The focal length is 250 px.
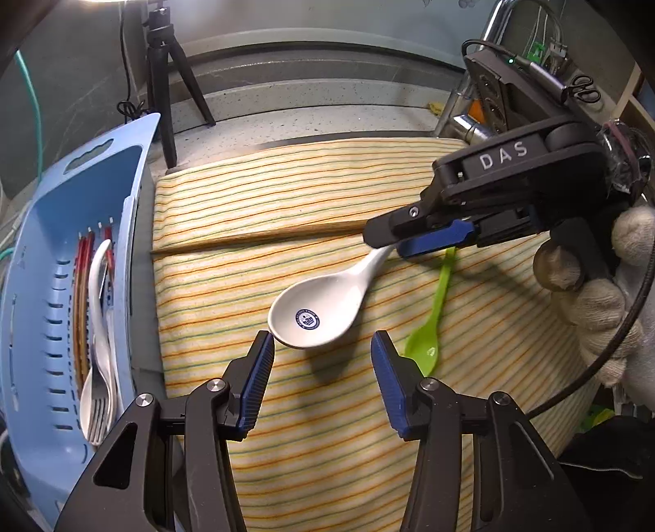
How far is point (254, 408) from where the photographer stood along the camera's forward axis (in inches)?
2.98

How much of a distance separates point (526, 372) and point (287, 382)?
0.185 meters

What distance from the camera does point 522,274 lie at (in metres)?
0.185

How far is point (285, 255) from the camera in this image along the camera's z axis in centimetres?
17.0

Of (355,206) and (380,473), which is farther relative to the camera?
(355,206)

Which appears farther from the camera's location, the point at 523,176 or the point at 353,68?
the point at 353,68

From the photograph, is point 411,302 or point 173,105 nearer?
point 411,302

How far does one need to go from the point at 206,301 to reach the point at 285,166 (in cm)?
13.6

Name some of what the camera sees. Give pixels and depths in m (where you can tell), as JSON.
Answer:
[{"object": "fork", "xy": [95, 403]}, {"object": "blue basket", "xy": [37, 287]}, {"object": "white ceramic spoon", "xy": [324, 305], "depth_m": 0.133}]

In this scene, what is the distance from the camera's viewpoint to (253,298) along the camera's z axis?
154mm

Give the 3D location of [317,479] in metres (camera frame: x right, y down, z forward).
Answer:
(-0.003, 0.115, 0.104)

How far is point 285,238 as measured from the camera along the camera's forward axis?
17.7 cm

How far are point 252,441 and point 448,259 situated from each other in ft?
0.605

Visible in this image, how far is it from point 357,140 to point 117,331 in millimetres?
262

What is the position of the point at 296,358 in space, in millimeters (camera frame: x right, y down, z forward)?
(-16, 50, 141)

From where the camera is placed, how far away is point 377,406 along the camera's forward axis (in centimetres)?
13.1

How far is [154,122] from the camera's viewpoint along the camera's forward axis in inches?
6.55

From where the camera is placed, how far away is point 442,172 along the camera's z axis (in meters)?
0.082
